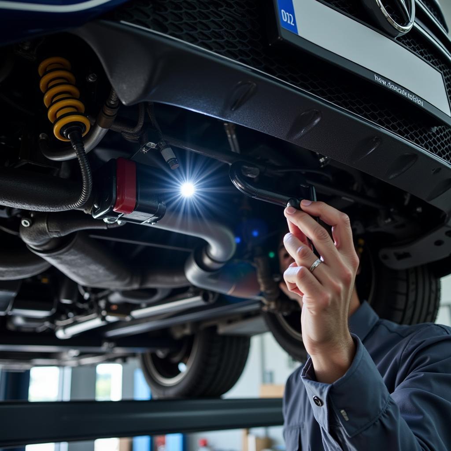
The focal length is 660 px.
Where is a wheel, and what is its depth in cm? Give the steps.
Location: (380, 296)
Edges: (272, 332), (438, 279)
Size in the image = √((438 - 272)² + (332 - 279)²) = 174 px
True size ≈ 51.6 cm
Depth = focal length · true size / size in the image = 660 · 51.6 / 174 = 195.7 cm
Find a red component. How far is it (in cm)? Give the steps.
Location: (125, 186)
Edges: (125, 159), (125, 213)
Size in the image = 213 - 159 = 54 px
True size ≈ 10.8 cm
Depth = focal length · true size / size in the image = 660 · 10.8 / 54 = 132.0 cm
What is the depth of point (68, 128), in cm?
114.1
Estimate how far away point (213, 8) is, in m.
1.108
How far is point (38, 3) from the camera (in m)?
0.955
